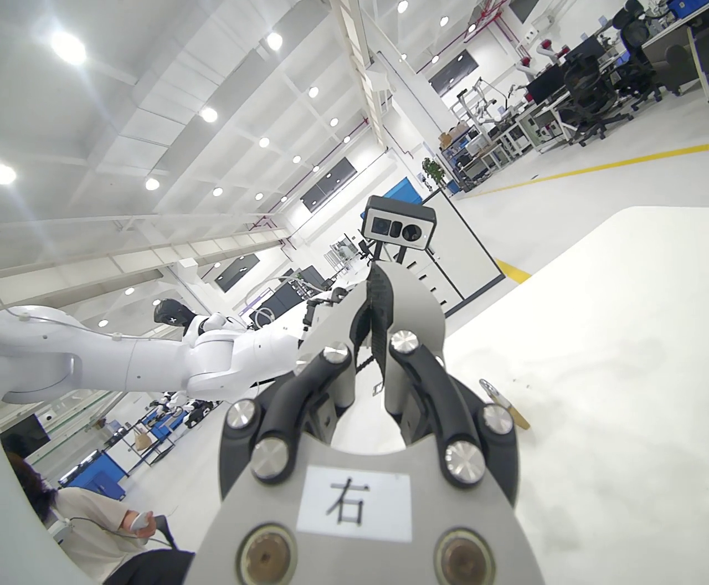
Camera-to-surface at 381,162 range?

Approx. 6.1 m.

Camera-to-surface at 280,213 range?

Approx. 6.4 m.

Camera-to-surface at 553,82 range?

Approx. 3.8 m.

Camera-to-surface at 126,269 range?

Approx. 4.0 m.

